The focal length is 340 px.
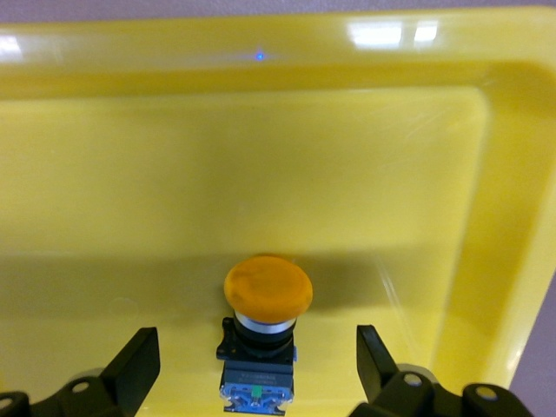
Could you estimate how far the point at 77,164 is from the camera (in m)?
0.146

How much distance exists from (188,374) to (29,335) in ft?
0.301

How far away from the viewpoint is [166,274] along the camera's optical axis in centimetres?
17.1

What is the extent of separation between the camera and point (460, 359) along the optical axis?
0.178m

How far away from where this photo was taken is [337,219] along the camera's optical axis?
15.8 cm

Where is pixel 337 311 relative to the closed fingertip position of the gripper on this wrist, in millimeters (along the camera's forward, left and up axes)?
(18, -42, 5)

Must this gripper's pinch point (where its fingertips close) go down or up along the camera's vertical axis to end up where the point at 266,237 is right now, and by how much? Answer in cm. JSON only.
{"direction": "up", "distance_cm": 4.6}

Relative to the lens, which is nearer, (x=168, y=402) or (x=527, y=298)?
(x=527, y=298)

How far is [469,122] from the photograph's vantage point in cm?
13.9

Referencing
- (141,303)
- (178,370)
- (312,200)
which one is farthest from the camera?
(178,370)

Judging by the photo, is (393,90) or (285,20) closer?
(285,20)

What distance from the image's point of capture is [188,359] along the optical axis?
0.644 ft

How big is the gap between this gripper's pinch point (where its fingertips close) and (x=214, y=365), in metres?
0.055

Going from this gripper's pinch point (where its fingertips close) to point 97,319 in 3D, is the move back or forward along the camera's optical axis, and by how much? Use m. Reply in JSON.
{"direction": "forward", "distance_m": 0.019}

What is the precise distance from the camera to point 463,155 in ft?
0.476

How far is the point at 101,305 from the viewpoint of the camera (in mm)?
179

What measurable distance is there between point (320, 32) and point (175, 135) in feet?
0.230

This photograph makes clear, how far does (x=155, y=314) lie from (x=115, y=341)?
0.033 m

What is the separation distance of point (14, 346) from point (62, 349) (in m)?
0.027

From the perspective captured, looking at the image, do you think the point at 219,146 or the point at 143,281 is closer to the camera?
the point at 219,146

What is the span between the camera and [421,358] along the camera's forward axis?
0.644 feet

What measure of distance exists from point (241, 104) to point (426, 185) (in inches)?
3.49

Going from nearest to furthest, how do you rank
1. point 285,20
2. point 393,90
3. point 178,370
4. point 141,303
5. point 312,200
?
1. point 285,20
2. point 393,90
3. point 312,200
4. point 141,303
5. point 178,370

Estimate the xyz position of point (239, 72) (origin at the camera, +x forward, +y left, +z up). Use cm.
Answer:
(12.0, 1.5, 4.9)

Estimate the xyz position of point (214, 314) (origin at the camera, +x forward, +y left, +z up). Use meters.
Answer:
(0.182, 0.036, -0.057)

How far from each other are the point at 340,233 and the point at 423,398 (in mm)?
80

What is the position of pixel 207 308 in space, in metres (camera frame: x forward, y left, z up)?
(0.180, 0.039, -0.053)
